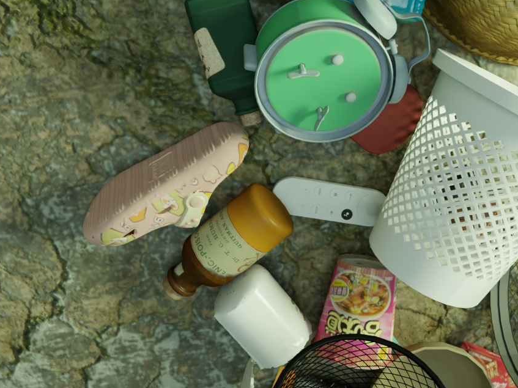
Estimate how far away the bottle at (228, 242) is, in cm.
60.8
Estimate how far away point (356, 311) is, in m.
0.594
